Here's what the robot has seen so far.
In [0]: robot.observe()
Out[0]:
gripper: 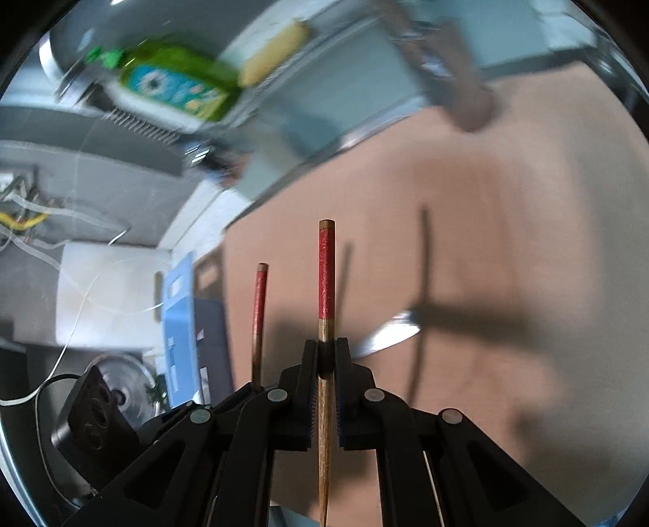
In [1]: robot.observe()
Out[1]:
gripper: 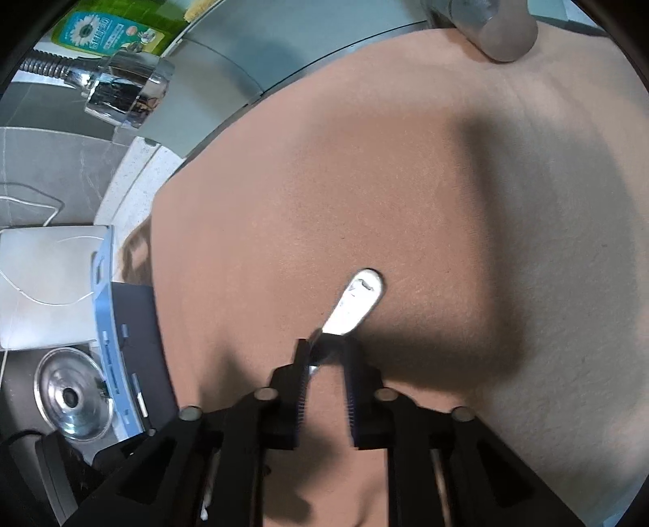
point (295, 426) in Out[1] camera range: 6.7 centimeters
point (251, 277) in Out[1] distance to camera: 14.9 centimeters
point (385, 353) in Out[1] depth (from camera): 11.0 centimeters
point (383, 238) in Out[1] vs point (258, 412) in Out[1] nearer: point (258, 412) in Out[1]
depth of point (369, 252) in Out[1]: 11.3 centimeters
